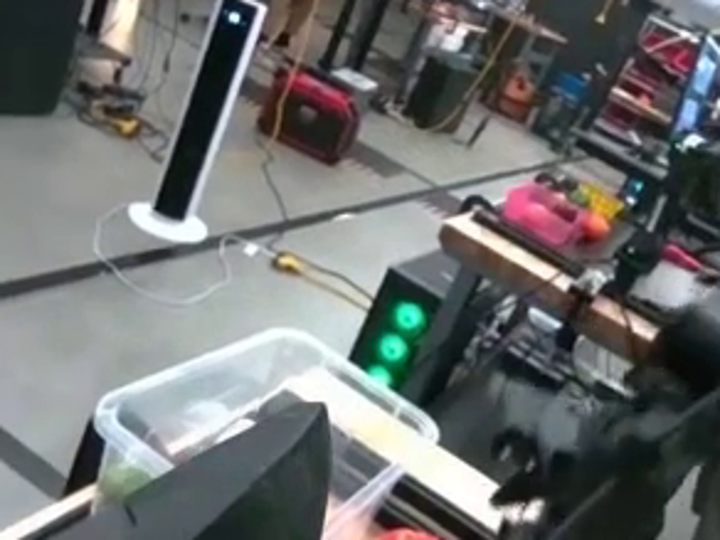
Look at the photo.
Seen from the camera, the spot at pixel (390, 38) lies further off than the spot at pixel (627, 299) by about 3.9 metres.
The spot at pixel (265, 168) is at a depth of 4.3 metres.
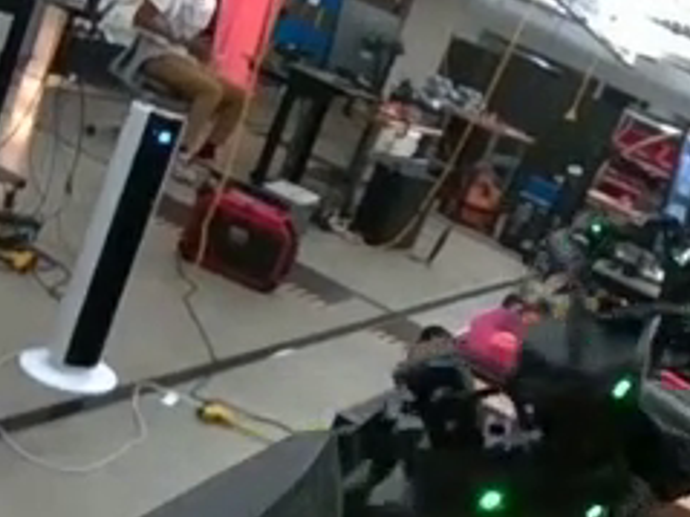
Seen from the camera, the spot at pixel (88, 385) lies further off than the spot at pixel (662, 469) by about 2.7 metres.
The spot at pixel (365, 457) is at a depth of 0.6 metres.
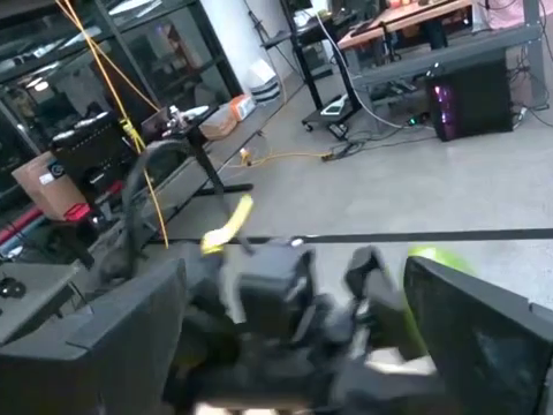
Seen from the camera, the spot at pixel (254, 204) lies further off than the spot at pixel (340, 278) by about 1.1 metres.
The spot at pixel (54, 44) is at a depth of 3.3 metres.
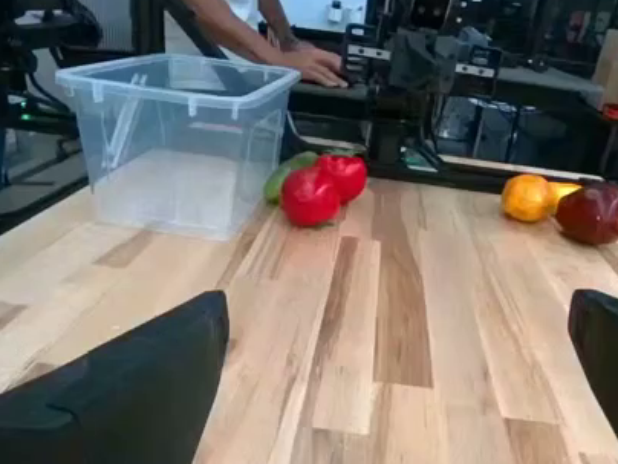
The spot at pixel (155, 215) is at a depth of 0.5 metres.
